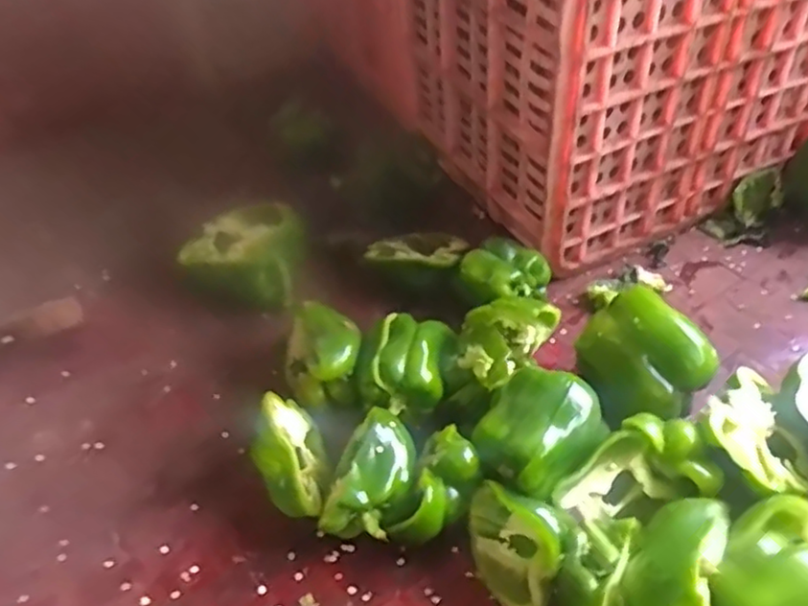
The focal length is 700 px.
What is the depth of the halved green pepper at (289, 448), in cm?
47.5
